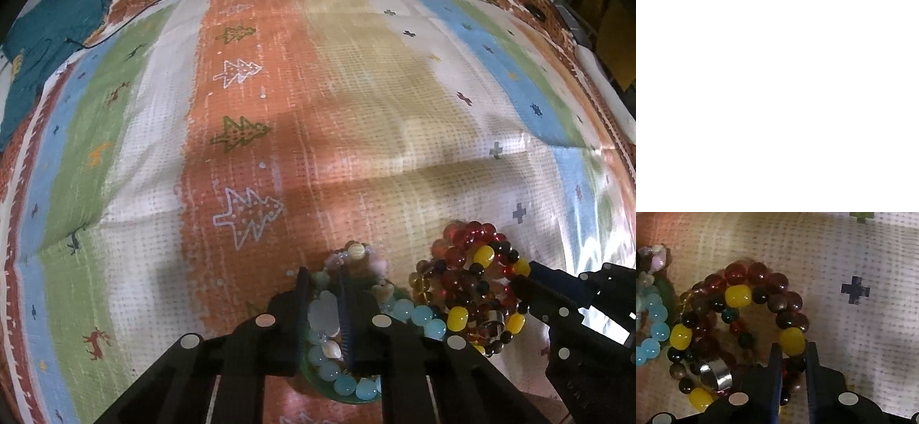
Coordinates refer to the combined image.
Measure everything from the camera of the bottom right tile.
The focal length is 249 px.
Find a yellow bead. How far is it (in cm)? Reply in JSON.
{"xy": [792, 340], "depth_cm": 12.0}
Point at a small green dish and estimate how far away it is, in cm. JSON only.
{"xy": [665, 287], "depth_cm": 14.8}
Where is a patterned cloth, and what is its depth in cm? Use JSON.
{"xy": [898, 231], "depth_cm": 15.1}
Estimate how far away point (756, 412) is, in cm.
7.3
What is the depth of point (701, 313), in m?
0.132
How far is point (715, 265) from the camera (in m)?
0.151
